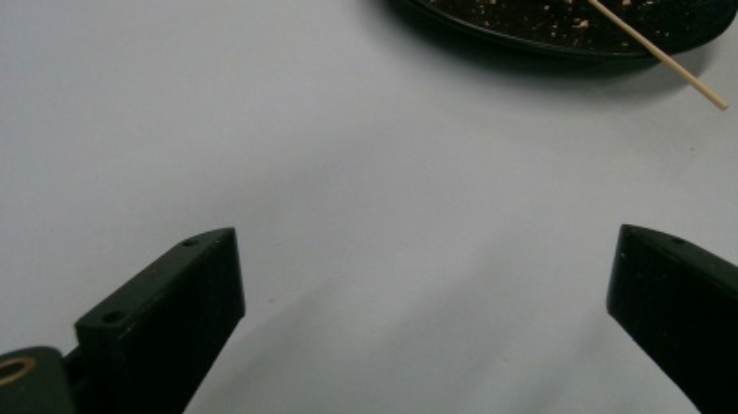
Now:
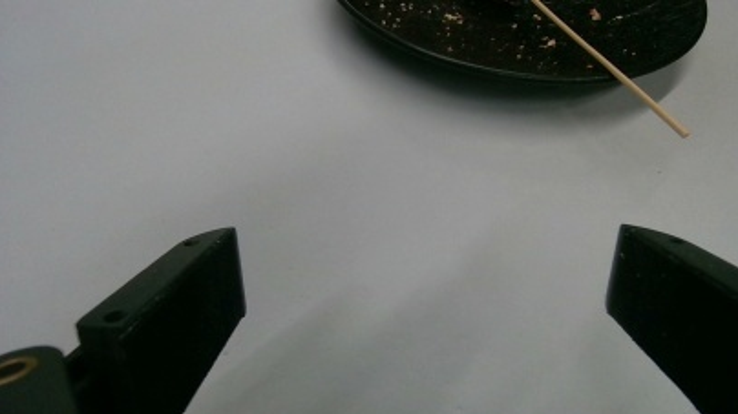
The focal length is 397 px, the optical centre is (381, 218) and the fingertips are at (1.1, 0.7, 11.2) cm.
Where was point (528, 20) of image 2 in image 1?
[559, 3]
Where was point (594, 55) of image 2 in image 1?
[631, 33]
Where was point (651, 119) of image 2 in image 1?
[687, 97]
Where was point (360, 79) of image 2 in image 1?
[394, 52]
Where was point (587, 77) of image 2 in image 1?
[623, 53]
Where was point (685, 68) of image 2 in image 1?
[715, 54]
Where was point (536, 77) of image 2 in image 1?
[574, 51]
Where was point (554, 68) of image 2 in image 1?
[589, 45]
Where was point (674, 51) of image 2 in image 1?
[708, 33]
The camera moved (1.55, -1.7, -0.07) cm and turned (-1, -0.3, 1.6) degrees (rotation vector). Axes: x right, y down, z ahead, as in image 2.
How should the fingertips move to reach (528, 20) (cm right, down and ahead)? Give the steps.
Same point in image 1: (559, 3)
Lens distortion: small
Without the rotation = (559, 3) rotated by (1, 0.3, -1.6) degrees = (557, -12)
Disparity in y = -12 − 20 = -32 px
Pixels from centre = -12 − 218 = -230 px
Depth = (focal length × move down − pixels from centre × move ahead) ÷ disparity = (397 × (-1.7) − (-230) × (-0.07)) ÷ (-32) = (-674.9 − 16.1) ÷ (-32) = -691 ÷ (-32) = 21.6 cm
Right of the camera ≈ 8.1 cm
Down from the camera ≈ -10.9 cm
From the fingertips = (right, down, depth) − fingertips = (8.1, -10.9, 21.6) − (1.1, 0.7, 11.2) = (7.0, -11.6, 10.4) cm
Is that point where the fingertips would close? no
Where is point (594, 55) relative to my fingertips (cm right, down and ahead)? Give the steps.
Same point in image 1: (631, 33)
Lens distortion: small
Without the rotation = (631, 33) rotated by (1, 0.3, -1.6) degrees = (631, 17)
Disparity in y = 17 − 55 = -38 px
Pixels from centre = 17 − 218 = -201 px
Depth = (focal length × move down − pixels from centre × move ahead) ÷ disparity = (397 × (-1.7) − (-201) × (-0.07)) ÷ (-38) = (-674.9 − 14.07) ÷ (-38) = -688.97 ÷ (-38) = 18.1 cm
Right of the camera = (x − centre x) × depth ÷ focal length = (594 − 381) × 18.1 ÷ 397 = 9.7 cm
Down from the camera = (y − centre y) × depth ÷ focal length = (55 − 218) × 18.1 ÷ 397 = -7.4 cm
From the fingertips = (right, down, depth) − fingertips = (9.7, -7.4, 18.1) − (1.1, 0.7, 11.2) = (8.6, -8.1, 6.9) cm
Is that point where the fingertips would close? no
